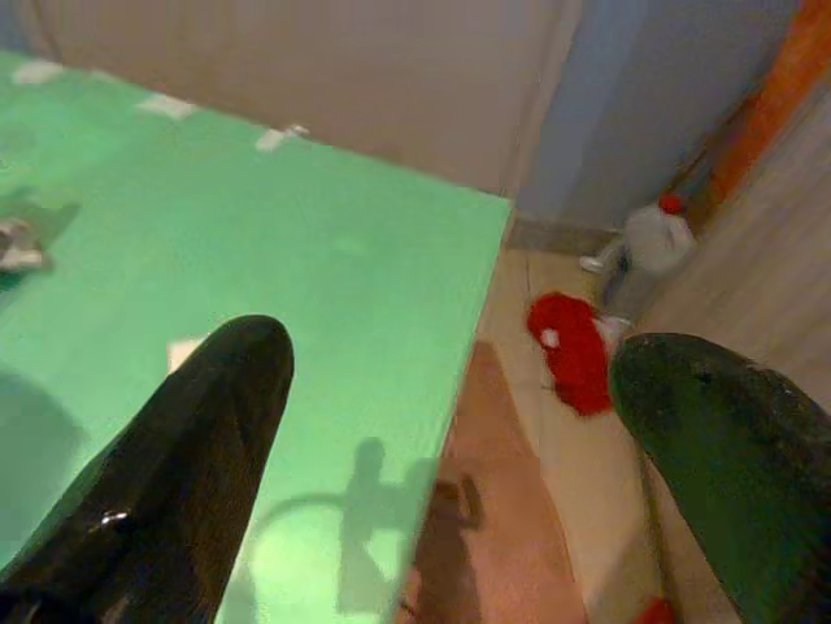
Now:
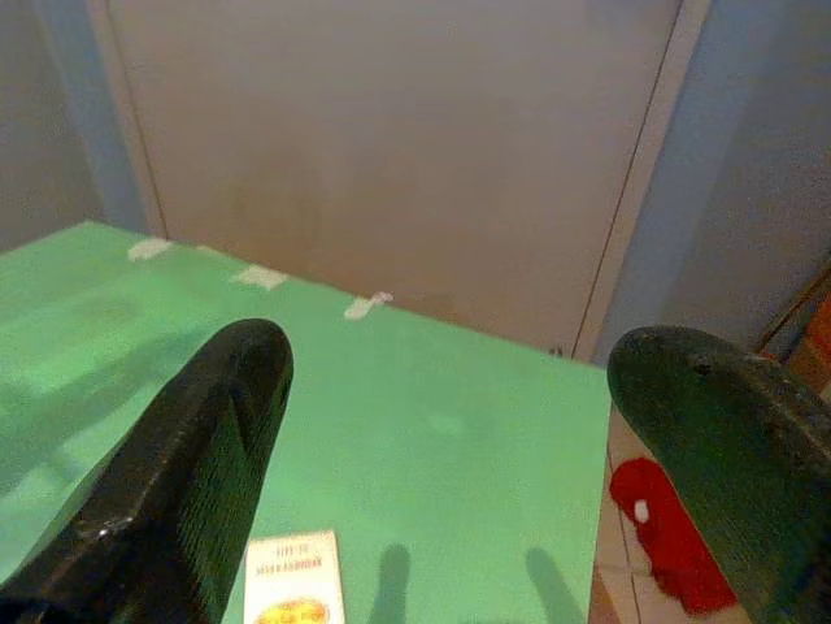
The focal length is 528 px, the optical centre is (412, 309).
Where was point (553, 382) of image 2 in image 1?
[453, 211]
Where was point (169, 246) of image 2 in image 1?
[60, 70]
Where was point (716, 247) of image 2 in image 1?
[640, 88]
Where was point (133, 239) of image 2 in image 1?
[17, 61]
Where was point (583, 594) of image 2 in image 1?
[453, 376]
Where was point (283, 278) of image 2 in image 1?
[191, 109]
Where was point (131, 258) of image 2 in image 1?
[17, 81]
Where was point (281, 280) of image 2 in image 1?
[188, 110]
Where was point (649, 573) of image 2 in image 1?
[552, 387]
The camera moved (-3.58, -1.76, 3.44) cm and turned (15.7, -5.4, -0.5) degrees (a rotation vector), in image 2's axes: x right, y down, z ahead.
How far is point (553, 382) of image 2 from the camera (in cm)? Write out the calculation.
Same point in image 1: (453, 211)
Lens distortion: small
Without the rotation = (453, 211) rotated by (-15.7, 5.4, 0.5) degrees = (503, 357)
Parallax in x = 503 − 553 = -50 px
Pixels from centre = 503 − 412 = 91 px
Depth = (focal length × move right − pixels from centre × move ahead) / parallax = (528 × (-3.58) − 91 × 3.44) / (-50) = (-1890.24 − 313.04) / (-50) = -2203.28 / (-50) = 44.1 cm
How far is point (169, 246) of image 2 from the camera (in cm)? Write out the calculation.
Same point in image 1: (60, 70)
Lens distortion: small
Without the rotation = (60, 70) rotated by (-15.7, 5.4, 0.5) degrees = (152, 234)
Parallax in x = 152 − 169 = -17 px
Pixels from centre = 152 − 412 = -260 px
Depth = (focal length × move right − pixels from centre × move ahead) / parallax = (528 × (-3.58) − (-260) × 3.44) / (-17) = (-1890.24 − (-894.4)) / (-17) = -995.84 / (-17) = 58.6 cm
